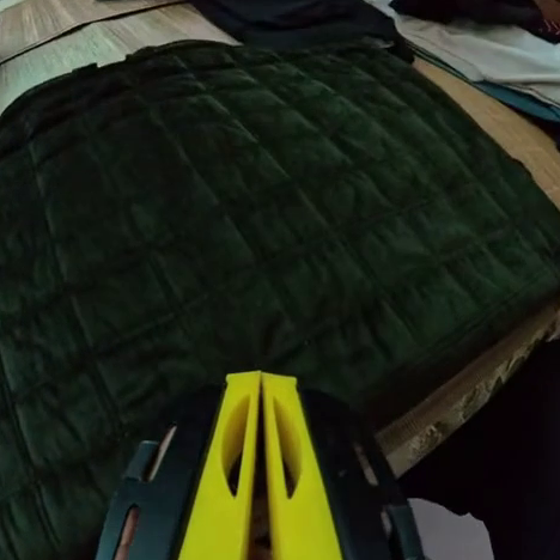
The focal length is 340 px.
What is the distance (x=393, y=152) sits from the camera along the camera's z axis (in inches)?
12.19

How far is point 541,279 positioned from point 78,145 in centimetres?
44.1

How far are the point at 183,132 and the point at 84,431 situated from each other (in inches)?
10.00

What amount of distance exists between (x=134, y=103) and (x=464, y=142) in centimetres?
33.8

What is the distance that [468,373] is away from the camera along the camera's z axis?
24.7 centimetres

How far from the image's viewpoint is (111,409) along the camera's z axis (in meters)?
0.171

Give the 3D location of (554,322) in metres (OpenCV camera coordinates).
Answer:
(0.324, 0.025, 0.326)

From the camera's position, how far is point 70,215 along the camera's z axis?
0.238 meters

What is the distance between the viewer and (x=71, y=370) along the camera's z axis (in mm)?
179

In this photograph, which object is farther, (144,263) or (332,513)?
(144,263)

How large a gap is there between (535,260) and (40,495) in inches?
17.15

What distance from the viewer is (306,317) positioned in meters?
0.212

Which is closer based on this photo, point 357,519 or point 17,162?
point 357,519

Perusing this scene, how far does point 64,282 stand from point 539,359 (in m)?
0.472

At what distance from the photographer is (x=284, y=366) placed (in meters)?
0.195

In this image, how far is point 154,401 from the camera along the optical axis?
0.177 m

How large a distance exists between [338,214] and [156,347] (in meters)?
0.161

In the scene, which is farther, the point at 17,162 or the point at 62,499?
the point at 17,162

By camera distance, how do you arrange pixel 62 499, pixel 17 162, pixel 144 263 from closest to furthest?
pixel 62 499
pixel 144 263
pixel 17 162

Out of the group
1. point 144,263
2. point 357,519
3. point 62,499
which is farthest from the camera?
point 144,263

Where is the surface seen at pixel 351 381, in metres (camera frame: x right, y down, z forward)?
(0.044, 0.059, 0.196)

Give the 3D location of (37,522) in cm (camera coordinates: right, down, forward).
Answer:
(-14.2, 12.9, 12.6)

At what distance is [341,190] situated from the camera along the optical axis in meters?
0.271
